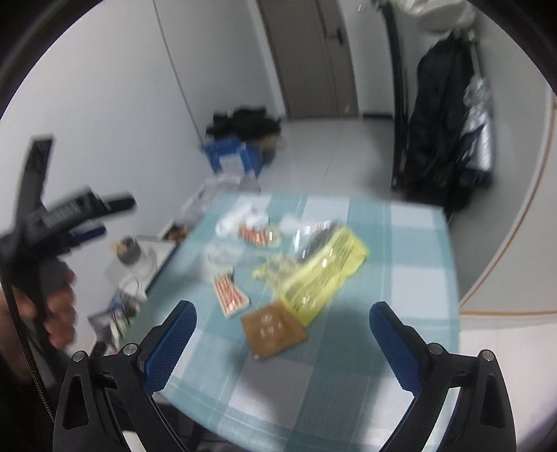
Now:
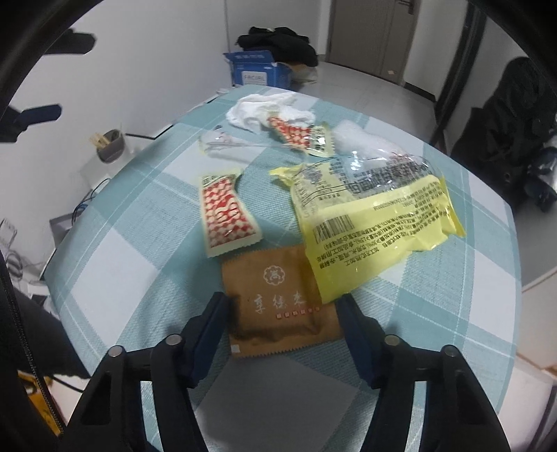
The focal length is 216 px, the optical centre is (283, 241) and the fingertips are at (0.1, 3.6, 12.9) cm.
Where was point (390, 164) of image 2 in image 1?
[314, 236]
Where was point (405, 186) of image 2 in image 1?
[325, 246]
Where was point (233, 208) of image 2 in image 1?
[233, 290]
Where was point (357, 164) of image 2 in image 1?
[295, 244]
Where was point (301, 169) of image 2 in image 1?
[267, 266]
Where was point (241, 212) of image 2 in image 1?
[237, 292]
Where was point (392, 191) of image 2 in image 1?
[319, 253]
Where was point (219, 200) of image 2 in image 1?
[224, 287]
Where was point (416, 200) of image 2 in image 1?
[335, 250]
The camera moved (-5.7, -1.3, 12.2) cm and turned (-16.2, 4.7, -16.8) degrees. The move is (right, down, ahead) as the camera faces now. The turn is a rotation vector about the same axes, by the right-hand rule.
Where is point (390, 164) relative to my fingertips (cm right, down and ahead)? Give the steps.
Same point in image 1: (314, 236)
Lens distortion: too large to triangulate
Depth by eye ≈ 14.9 cm
Right of the camera ≈ 8.6 cm
Down from the camera ≈ -6.2 cm
From the fingertips = (right, down, depth) − fingertips = (8.6, -6.2, 14.9) − (0.1, 3.6, 12.9) = (8.5, -9.8, 2.0) cm
Between the fingers? no
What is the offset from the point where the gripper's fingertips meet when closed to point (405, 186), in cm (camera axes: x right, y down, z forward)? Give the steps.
Same point in image 1: (325, 246)
Lens distortion: too large to triangulate
Depth by eye ≈ 14.0 cm
Right of the camera ≈ 9.2 cm
Down from the camera ≈ -4.1 cm
From the fingertips = (right, down, depth) − fingertips = (9.2, -4.1, 14.0) − (0.1, 3.6, 12.9) = (9.1, -7.7, 1.1) cm
Between the fingers? no
